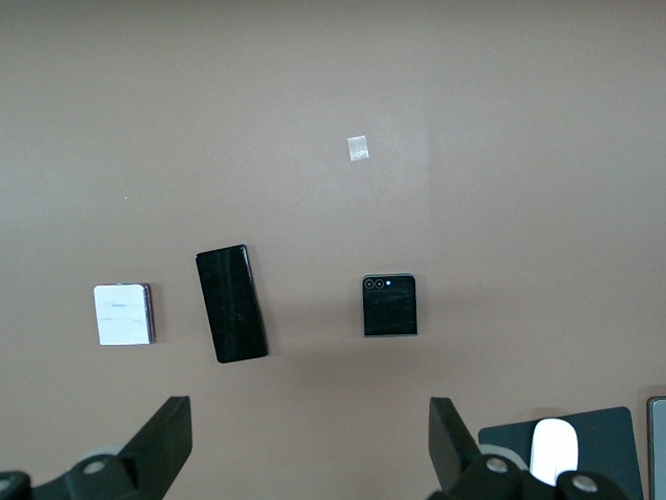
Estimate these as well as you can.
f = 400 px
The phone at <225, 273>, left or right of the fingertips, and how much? left: 14.3 cm
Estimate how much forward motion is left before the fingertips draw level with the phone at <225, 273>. 39.0 cm
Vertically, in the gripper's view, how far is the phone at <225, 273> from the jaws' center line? up: 0.2 cm
